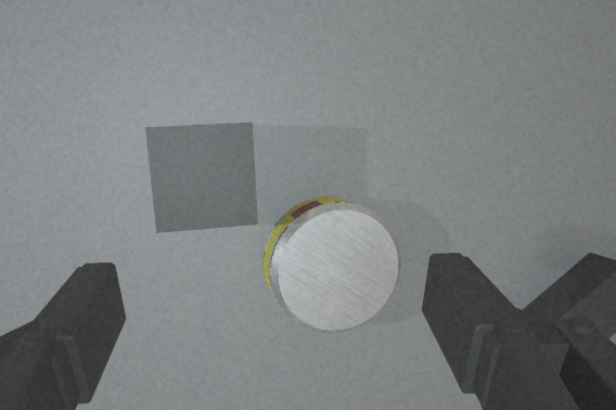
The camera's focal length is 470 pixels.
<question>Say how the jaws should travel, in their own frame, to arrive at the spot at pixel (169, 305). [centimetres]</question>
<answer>6.6 cm left / 10.3 cm down / 13.6 cm forward.</answer>
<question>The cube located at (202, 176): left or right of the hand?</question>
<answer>Left.</answer>
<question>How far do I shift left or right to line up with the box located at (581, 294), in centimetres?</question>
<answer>22.3 cm right.</answer>
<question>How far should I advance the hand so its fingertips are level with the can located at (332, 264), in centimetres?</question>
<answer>12.8 cm.</answer>
